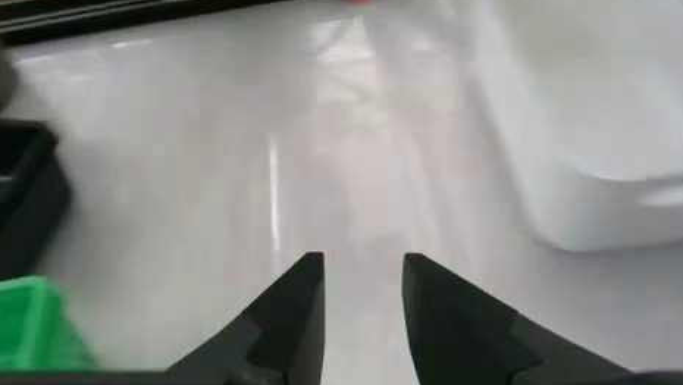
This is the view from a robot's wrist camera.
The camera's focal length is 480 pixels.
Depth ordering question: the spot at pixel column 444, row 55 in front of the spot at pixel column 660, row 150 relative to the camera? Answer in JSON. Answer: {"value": false}
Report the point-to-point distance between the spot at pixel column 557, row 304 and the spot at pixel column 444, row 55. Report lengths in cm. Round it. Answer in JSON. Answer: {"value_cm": 22}
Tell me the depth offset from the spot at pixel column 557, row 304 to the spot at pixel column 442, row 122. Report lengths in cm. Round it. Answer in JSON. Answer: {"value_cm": 8}
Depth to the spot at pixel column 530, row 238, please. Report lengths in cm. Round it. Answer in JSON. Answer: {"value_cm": 29}
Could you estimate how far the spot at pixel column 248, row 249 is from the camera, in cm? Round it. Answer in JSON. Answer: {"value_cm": 31}
